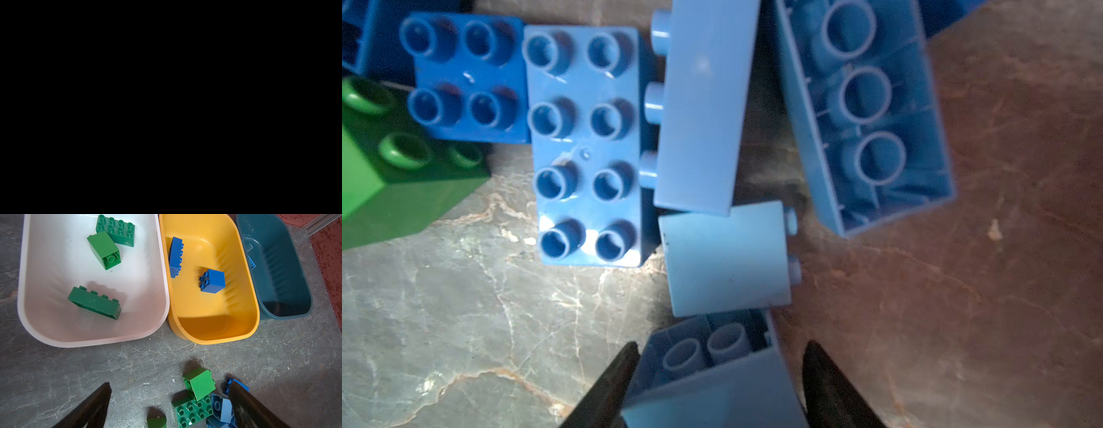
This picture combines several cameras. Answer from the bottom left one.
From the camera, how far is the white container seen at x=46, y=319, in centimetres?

14.7 cm.

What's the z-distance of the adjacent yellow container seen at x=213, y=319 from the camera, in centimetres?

25.7 cm.

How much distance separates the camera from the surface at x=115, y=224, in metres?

0.220 m.

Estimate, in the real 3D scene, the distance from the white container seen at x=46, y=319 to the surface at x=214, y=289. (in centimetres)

27.5 cm.

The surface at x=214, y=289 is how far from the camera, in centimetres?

25.5 cm.

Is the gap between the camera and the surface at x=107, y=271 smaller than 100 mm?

Nope.

